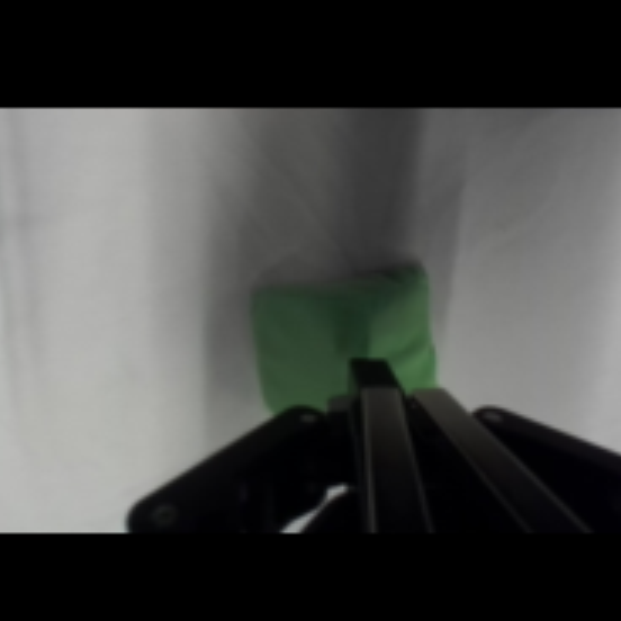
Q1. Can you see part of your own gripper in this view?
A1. Yes, it's visible.

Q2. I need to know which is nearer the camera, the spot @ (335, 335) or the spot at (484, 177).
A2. It's the spot @ (335, 335).

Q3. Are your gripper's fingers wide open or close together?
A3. Close together

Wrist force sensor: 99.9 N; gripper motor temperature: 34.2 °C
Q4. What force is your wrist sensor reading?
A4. My wrist force sensor reads 99.9 N.

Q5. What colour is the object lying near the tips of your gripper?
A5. Green

